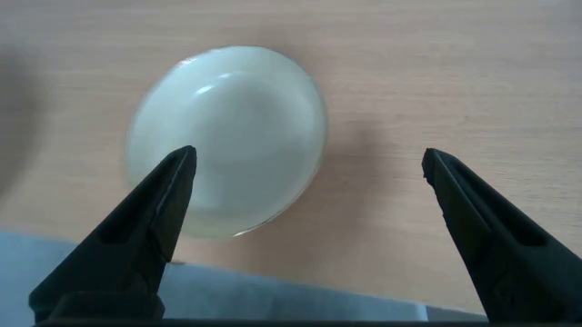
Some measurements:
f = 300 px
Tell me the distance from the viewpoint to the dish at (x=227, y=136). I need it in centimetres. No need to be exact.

22

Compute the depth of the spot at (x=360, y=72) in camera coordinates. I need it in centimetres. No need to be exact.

23

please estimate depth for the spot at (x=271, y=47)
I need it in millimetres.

255

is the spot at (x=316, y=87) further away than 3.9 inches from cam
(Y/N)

Y.

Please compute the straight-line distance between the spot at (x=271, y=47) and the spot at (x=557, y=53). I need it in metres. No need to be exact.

0.21

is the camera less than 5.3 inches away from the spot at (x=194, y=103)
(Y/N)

N.

